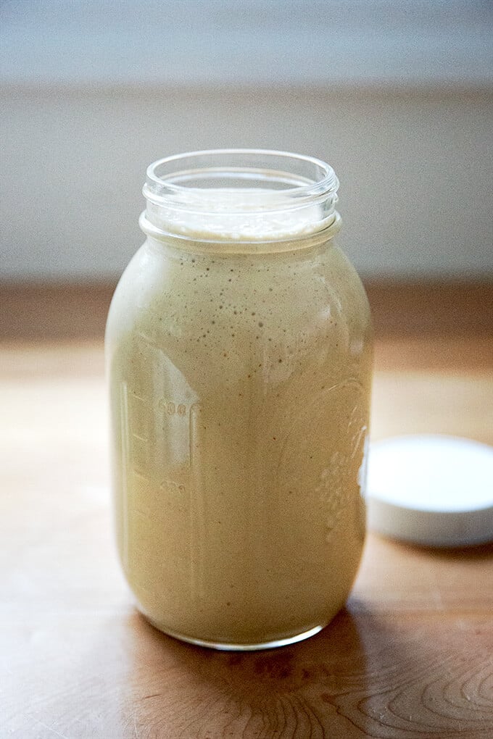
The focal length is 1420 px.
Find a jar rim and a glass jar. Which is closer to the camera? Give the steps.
Jar rim: pixel (241, 171), depth ≈ 55.7 cm
Glass jar: pixel (239, 401), depth ≈ 49.1 cm
Comparison: 49.1 < 55.7
Closer to the camera: glass jar
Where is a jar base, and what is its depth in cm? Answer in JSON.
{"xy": [240, 645], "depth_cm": 53.1}
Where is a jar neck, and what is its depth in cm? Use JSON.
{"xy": [240, 201], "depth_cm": 52.0}
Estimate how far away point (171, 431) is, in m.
0.50
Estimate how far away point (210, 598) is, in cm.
51.9
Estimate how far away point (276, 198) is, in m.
0.50
